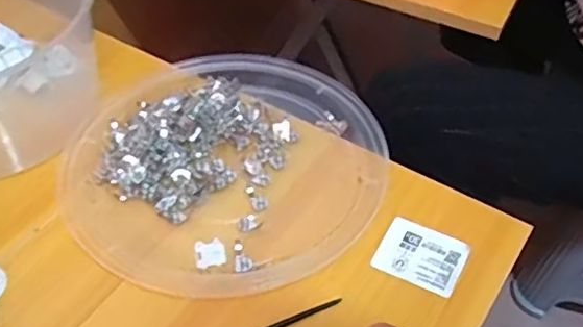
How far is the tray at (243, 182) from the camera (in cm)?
46.3
